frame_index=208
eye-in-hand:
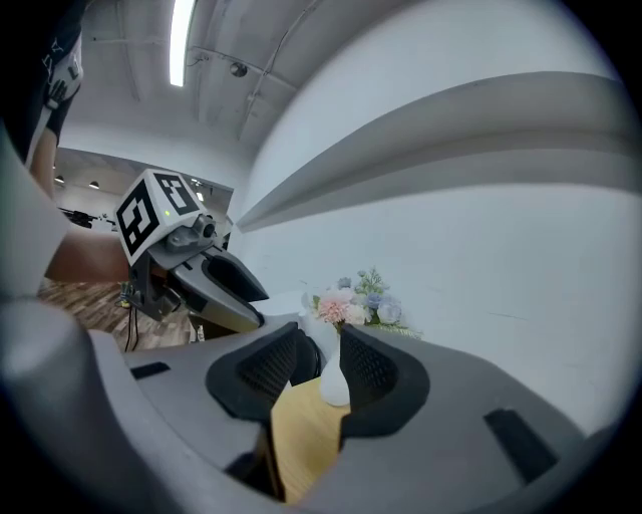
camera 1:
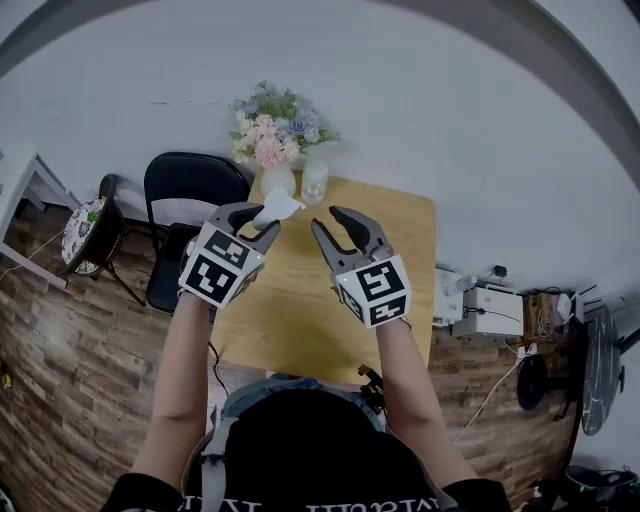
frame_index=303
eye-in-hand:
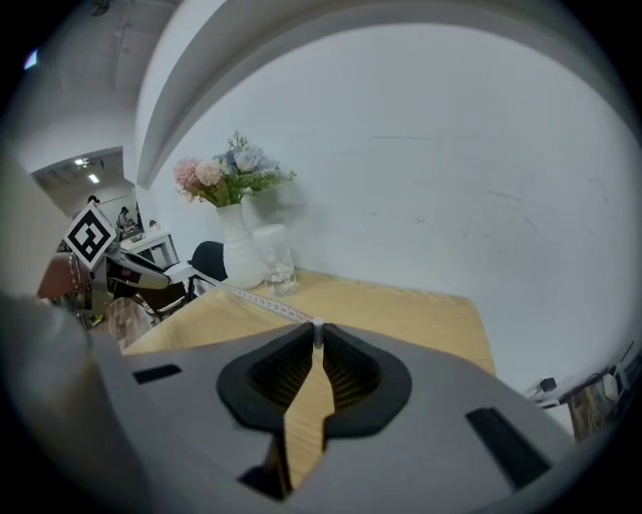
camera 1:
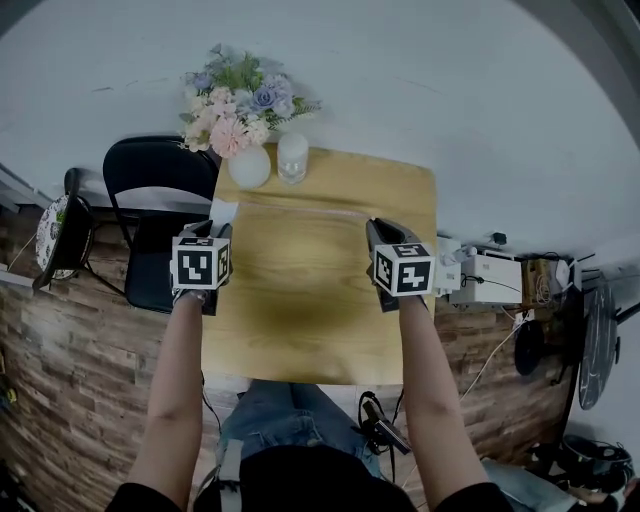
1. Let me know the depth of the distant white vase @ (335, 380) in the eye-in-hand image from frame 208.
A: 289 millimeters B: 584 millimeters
A
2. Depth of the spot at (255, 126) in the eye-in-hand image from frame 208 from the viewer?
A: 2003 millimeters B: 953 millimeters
A
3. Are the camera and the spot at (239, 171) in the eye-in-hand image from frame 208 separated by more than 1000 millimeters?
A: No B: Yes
B
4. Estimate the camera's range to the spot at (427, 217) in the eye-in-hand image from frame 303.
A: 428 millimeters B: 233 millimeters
B
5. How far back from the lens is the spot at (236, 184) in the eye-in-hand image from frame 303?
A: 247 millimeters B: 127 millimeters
A
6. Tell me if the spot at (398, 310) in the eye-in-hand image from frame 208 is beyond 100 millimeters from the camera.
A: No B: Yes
B
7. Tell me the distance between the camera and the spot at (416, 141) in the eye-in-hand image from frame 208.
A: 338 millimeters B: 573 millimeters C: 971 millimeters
A
